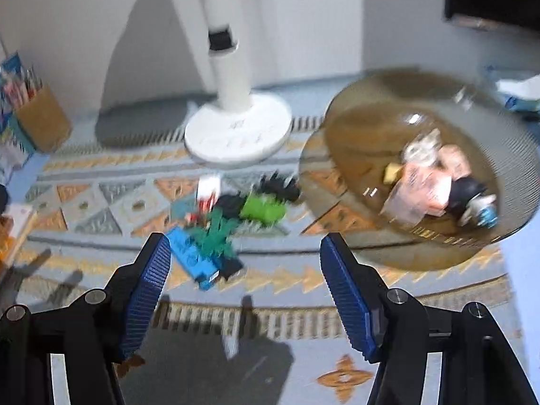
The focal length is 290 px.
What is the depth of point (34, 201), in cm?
41.1
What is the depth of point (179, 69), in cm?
48.2
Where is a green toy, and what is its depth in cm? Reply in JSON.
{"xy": [264, 211], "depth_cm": 30.0}
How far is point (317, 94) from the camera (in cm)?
46.3
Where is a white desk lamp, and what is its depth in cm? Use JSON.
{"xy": [238, 129], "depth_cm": 40.8}
